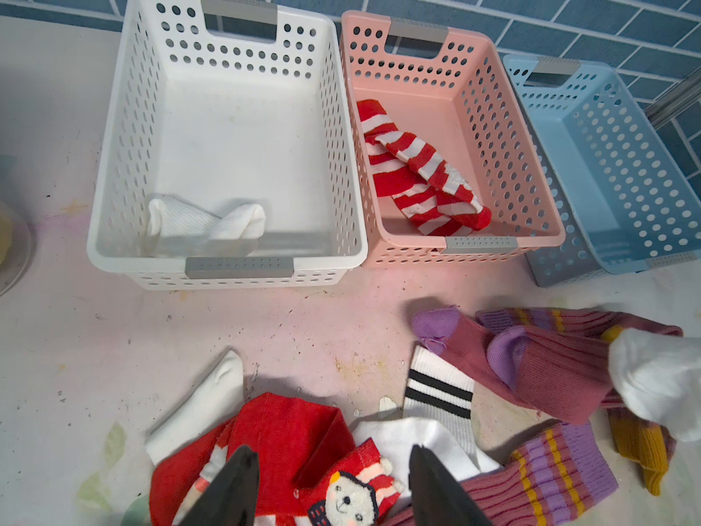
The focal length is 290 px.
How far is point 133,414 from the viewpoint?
9.19 inches

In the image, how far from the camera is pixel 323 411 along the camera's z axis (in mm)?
259

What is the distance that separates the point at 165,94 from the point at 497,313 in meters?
0.47

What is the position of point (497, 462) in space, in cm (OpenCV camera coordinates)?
(15.1, 19.4, 30.1)

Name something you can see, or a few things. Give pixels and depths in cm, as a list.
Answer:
- red snowman sock [287, 423]: 23.4 cm
- folded white sock [201, 222]: 29.4 cm
- white basket [106, 182]: 22.0 cm
- striped sock [415, 168]: 34.2 cm
- pink basket [497, 136]: 40.6 cm

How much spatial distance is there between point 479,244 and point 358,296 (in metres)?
0.13

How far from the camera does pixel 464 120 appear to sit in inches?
18.29

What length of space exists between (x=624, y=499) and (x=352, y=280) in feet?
1.23

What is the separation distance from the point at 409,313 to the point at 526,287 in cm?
17.2

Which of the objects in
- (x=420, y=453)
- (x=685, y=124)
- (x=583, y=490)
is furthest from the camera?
(x=685, y=124)

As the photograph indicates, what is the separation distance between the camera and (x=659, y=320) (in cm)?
43.6

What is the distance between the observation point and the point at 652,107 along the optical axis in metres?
0.66

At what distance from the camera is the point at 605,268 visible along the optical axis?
0.32m

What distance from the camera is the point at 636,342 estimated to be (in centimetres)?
20.5

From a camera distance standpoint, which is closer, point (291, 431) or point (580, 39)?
point (291, 431)

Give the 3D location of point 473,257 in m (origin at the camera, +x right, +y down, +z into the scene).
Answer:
(0.140, -0.004, 0.348)

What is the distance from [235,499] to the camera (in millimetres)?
65

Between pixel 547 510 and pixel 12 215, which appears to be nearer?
pixel 12 215
